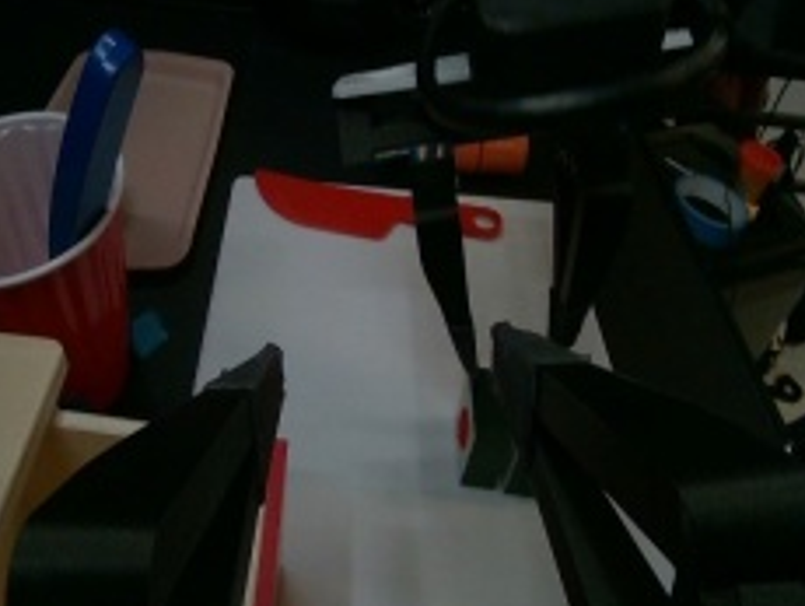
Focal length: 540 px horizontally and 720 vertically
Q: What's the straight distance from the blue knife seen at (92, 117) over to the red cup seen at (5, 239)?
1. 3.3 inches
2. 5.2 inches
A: 2
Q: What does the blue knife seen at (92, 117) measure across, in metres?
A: 0.022 metres
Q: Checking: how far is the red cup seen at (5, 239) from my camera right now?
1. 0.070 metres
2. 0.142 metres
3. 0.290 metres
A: 3
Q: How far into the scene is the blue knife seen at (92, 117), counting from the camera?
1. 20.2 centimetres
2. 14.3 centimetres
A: 1
